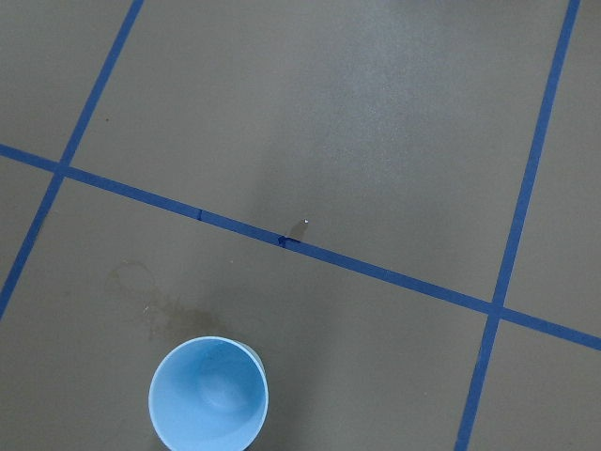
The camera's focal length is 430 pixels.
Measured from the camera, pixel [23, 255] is 0.378 meters away.
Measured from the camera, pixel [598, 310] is 0.364 meters away.
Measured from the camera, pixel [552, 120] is 0.393 meters away.
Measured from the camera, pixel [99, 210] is 0.384 meters away.
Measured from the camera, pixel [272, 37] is 0.410 meters away.
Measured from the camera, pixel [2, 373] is 0.361 meters away.
